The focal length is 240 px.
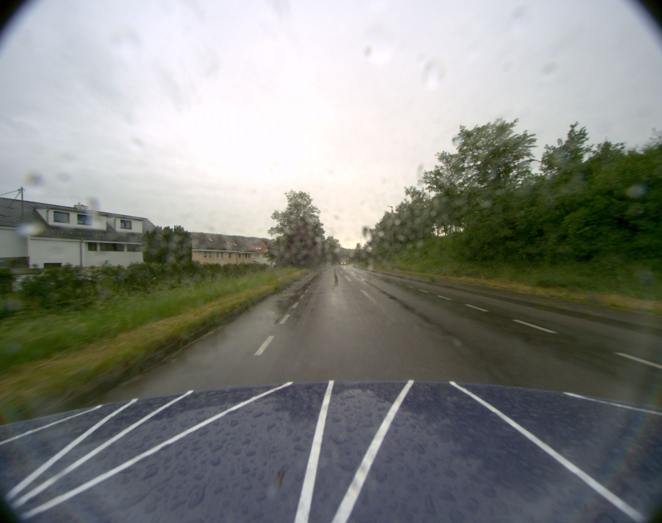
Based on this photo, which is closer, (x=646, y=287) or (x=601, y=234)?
(x=646, y=287)

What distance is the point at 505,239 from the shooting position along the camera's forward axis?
42.2ft

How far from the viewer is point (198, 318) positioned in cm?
585

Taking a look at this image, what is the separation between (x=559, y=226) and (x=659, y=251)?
11.7 ft

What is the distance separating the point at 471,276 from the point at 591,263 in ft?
19.1

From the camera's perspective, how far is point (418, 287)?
13306 millimetres

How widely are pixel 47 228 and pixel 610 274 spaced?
1575 inches

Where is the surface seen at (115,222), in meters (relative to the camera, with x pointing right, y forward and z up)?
(-25.67, 28.18, 4.63)

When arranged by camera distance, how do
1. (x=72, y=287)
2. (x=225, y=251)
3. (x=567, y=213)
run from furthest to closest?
(x=225, y=251) > (x=567, y=213) > (x=72, y=287)

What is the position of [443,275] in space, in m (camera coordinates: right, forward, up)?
(8.01, 16.67, -0.97)

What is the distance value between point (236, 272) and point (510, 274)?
63.2 ft

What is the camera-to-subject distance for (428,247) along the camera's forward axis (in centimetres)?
3024

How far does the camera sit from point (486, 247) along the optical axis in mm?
13264

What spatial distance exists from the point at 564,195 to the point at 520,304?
6482 millimetres

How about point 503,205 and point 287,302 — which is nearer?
point 287,302

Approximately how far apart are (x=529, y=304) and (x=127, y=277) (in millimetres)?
14401

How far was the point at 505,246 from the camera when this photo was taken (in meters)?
11.9

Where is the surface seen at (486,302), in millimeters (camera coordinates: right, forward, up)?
(5620, 8470, -1478)

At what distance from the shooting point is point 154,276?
10.7m

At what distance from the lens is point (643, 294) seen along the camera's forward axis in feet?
21.3

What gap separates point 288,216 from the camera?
154 ft

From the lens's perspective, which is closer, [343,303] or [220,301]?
[220,301]

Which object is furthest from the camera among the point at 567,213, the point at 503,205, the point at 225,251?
the point at 225,251
